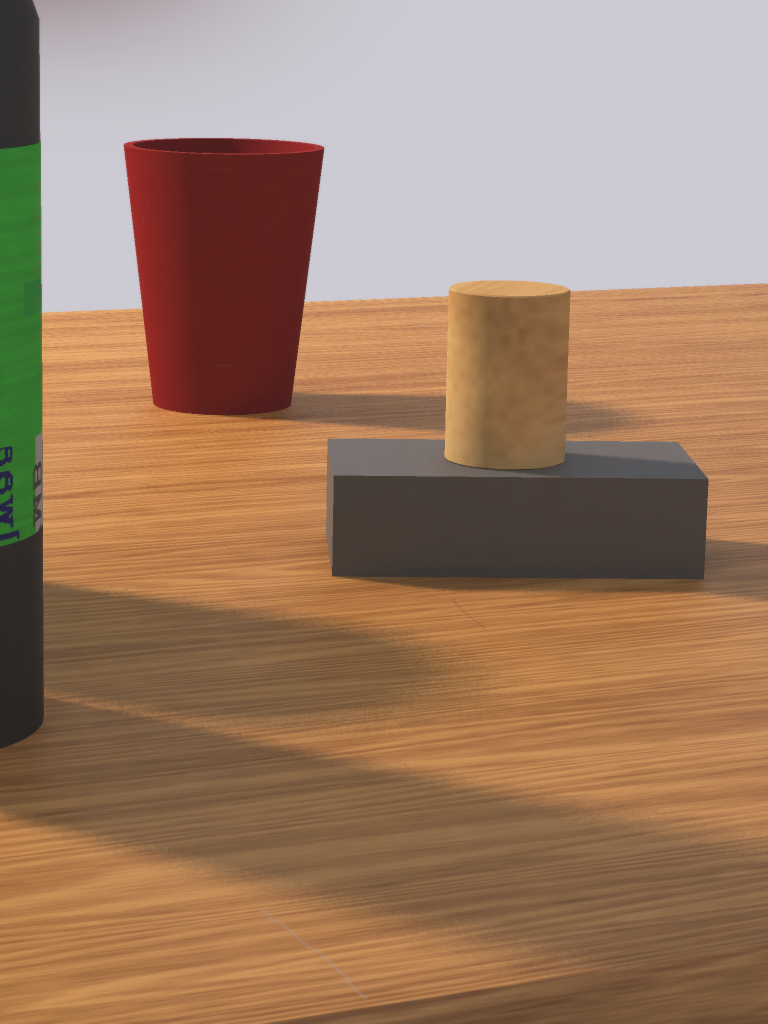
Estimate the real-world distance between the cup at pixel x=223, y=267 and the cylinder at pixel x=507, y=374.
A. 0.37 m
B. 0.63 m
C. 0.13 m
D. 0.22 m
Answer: D
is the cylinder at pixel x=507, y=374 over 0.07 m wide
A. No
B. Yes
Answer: A
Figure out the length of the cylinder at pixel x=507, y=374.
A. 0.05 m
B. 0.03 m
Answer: A
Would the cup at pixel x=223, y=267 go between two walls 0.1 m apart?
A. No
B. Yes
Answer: B
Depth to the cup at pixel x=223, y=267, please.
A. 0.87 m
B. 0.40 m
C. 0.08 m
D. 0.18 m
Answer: A
